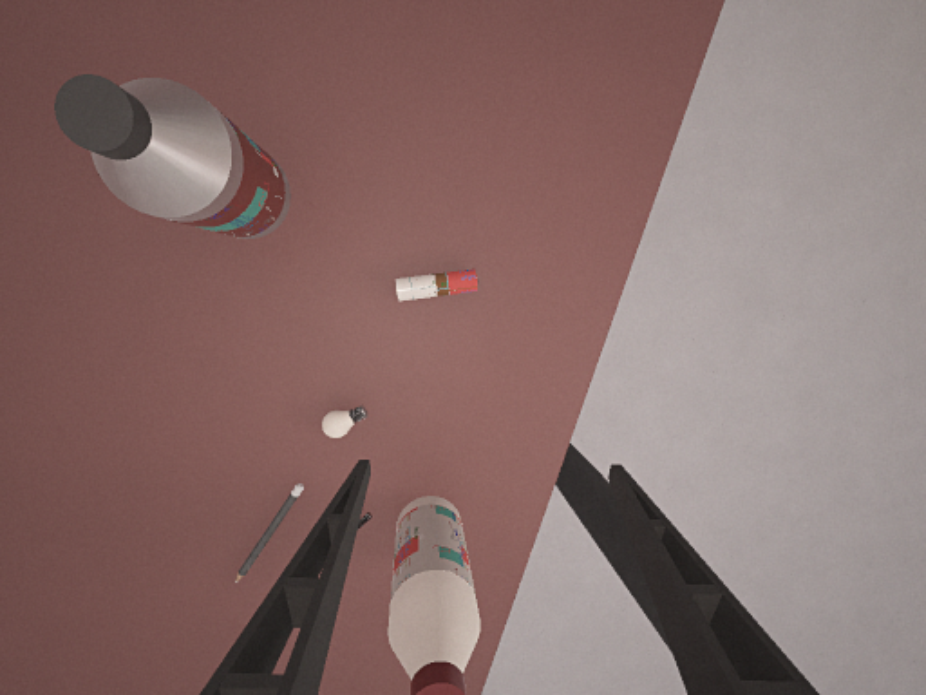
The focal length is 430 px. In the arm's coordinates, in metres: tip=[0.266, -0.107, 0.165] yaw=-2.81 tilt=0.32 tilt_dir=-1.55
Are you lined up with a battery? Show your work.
Battery: pixel (436, 285)
Where the gripper would land: (440, 345)
Offset right in the image ≈ -0.006 m
Offset up in the image ≈ 0.051 m
Image right, in the arm's axes = (cos(yaw), sin(yaw)) = (cos(-2.81), sin(-2.81)) = (-0.946, -0.326)
Image up, in the arm's axes = (-sin(yaw), cos(yaw)) = (0.326, -0.946)
Move = offset right · image right + offset up · image up = -0.006 · (-0.946, -0.326) + 0.051 · (0.326, -0.946) = (0.022, -0.046) m
New position = tip + move = (0.266, -0.107) + (0.022, -0.046) = (0.288, -0.153) m
Distance to move = √(0.022² + (-0.046)²) = 0.051 m
Lined up (within 0.02 m)? 0.051 ≥ 0.02, so no
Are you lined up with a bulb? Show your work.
Bulb: pixel (342, 420)
Where the gripper would land: (440, 345)
Offset right in the image ≈ -0.081 m
Offset up in the image ≈ -0.059 m
Image right, in the arm's axes = (cos(yaw), sin(yaw)) = (cos(-2.81), sin(-2.81)) = (-0.946, -0.326)
Image up, in the arm's axes = (-sin(yaw), cos(yaw)) = (0.326, -0.946)
Move = offset right · image right + offset up · image up = -0.081 · (-0.946, -0.326) + (-0.059) · (0.326, -0.946) = (0.057, 0.082) m
New position = tip + move = (0.266, -0.107) + (0.057, 0.082) = (0.323, -0.025) m
Distance to move = √(0.057² + 0.082²) = 0.100 m
Lined up (within 0.02 m)? 0.100 ≥ 0.02, so no
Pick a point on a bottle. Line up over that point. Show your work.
Bottle: pixel (433, 598)
Where the gripper would land: (440, 345)
Offset right in the image ≈ -0.011 m
Offset up in the image ≈ -0.139 m
Image right, in the arm's axes = (cos(yaw), sin(yaw)) = (cos(-2.81), sin(-2.81)) = (-0.946, -0.326)
Image up, in the arm's axes = (-sin(yaw), cos(yaw)) = (0.326, -0.946)
Move = offset right · image right + offset up · image up = -0.011 · (-0.946, -0.326) + (-0.139) · (0.326, -0.946) = (-0.035, 0.135) m
New position = tip + move = (0.266, -0.107) + (-0.035, 0.135) = (0.231, 0.028) m
Distance to move = √((-0.035)² + 0.135²) = 0.139 m
Already lined up (within 0.02 m)? 0.139 ≥ 0.02, so no
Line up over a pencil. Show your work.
Pencil: pixel (270, 531)
Where the gripper would land: (440, 345)
Offset right in the image ≈ -0.145 m
Offset up in the image ≈ -0.160 m
Image right, in the arm's axes = (cos(yaw), sin(yaw)) = (cos(-2.81), sin(-2.81)) = (-0.946, -0.326)
Image up, in the arm's axes = (-sin(yaw), cos(yaw)) = (0.326, -0.946)
Move = offset right · image right + offset up · image up = -0.145 · (-0.946, -0.326) + (-0.160) · (0.326, -0.946) = (0.085, 0.199) m
New position = tip + move = (0.266, -0.107) + (0.085, 0.199) = (0.351, 0.092) m
Distance to move = √(0.085² + 0.199²) = 0.216 m
Already lined up (within 0.02 m)? 0.216 ≥ 0.02, so no
